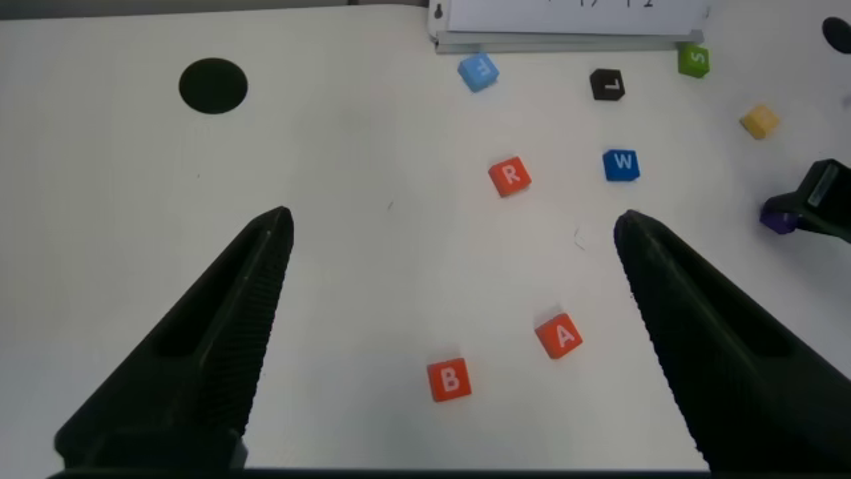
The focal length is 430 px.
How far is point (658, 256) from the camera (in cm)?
10.2
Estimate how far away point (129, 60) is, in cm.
38.0
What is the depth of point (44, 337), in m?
0.313
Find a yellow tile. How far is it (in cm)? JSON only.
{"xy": [758, 120], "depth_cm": 49.1}
